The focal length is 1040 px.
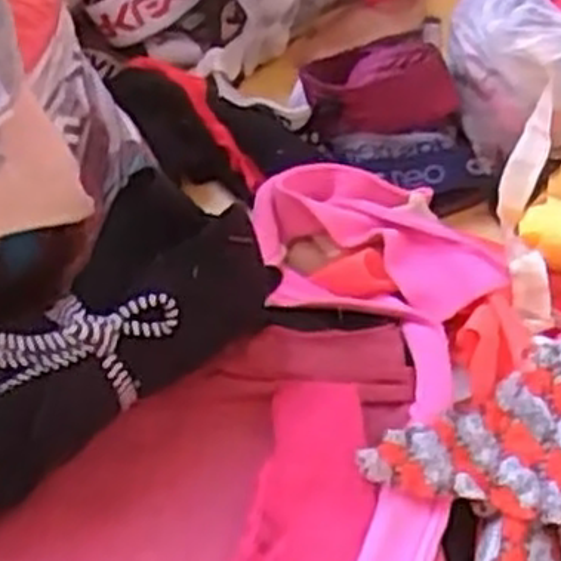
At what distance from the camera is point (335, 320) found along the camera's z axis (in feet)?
2.06

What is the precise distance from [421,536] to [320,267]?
0.22 metres

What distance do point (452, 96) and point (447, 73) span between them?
1.9 centimetres

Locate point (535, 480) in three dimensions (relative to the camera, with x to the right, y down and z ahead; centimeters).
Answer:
(12.6, 9.8, 51.0)

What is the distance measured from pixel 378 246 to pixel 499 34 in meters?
0.16

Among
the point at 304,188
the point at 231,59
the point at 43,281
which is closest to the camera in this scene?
the point at 43,281

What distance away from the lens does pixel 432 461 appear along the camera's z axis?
0.52m

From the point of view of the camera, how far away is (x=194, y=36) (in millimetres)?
891

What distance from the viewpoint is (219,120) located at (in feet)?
2.57

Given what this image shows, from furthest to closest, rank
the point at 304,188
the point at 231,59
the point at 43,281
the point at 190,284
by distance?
the point at 231,59 → the point at 304,188 → the point at 43,281 → the point at 190,284

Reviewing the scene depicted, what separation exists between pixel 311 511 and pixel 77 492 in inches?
4.82

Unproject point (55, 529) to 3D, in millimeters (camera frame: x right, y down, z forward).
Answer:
(-113, 125, 526)

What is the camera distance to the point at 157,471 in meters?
0.54

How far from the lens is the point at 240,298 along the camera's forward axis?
0.57m

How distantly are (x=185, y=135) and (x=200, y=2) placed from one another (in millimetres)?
155

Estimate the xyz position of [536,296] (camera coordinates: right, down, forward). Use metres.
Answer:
(0.155, 0.010, 0.623)

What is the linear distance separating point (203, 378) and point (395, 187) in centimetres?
21.1

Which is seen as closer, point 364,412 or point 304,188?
point 364,412

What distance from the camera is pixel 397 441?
0.53 meters

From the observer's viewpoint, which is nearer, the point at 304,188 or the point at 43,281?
the point at 43,281

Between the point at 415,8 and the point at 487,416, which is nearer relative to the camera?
the point at 487,416

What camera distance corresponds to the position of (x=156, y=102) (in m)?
0.76

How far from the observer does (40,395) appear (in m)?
0.51
